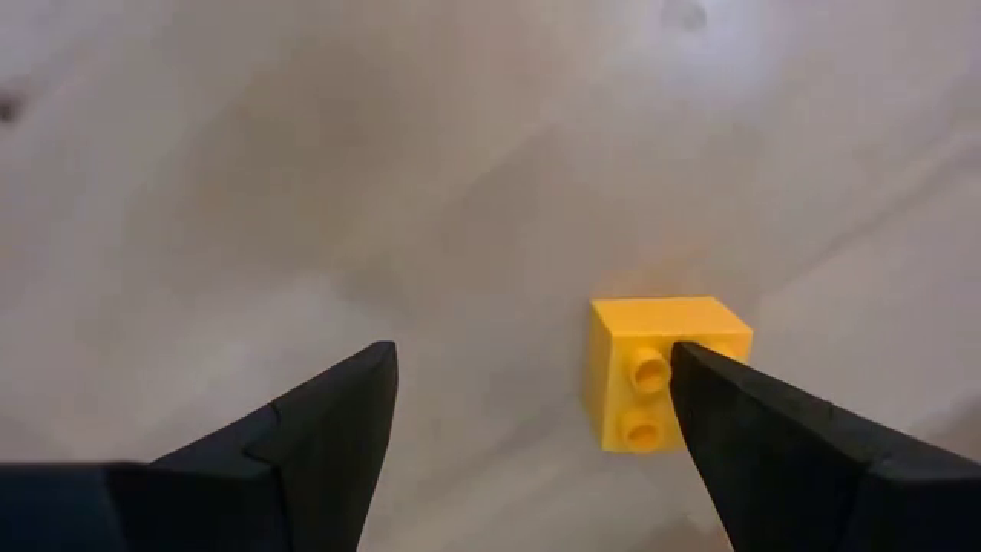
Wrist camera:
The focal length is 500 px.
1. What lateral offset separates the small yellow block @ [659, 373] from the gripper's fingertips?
Right: 2.7 cm
